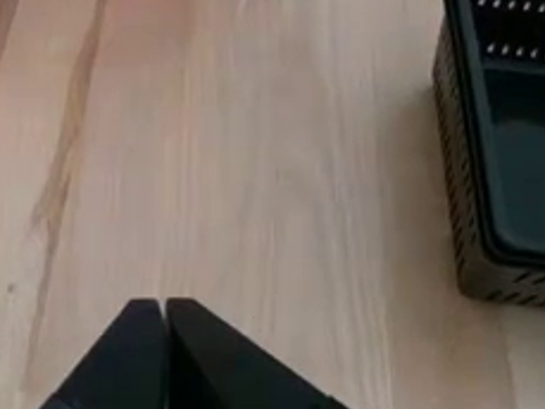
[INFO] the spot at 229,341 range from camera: 3.6 inches
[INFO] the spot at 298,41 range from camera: 16.1 inches
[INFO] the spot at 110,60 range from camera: 14.9 inches
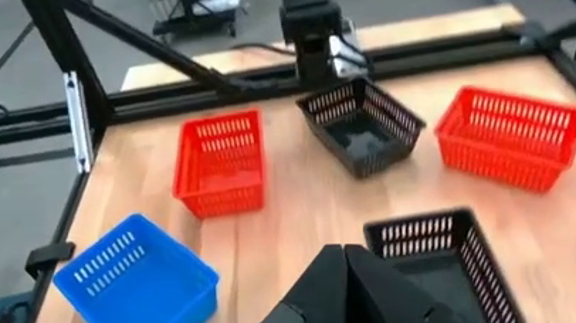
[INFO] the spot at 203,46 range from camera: 99.1 inches
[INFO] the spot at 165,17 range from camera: 101.2 inches
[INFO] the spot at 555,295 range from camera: 16.9 inches
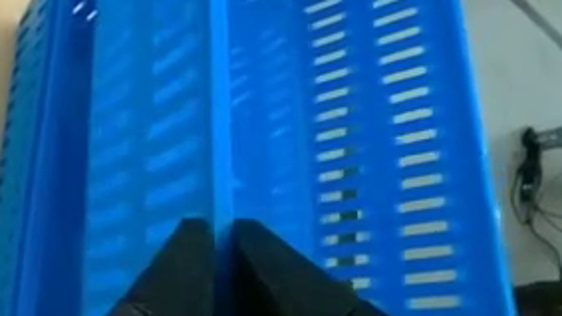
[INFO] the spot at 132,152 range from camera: 5.1 inches
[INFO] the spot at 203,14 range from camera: 4.7 inches
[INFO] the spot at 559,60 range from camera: 113.0 inches
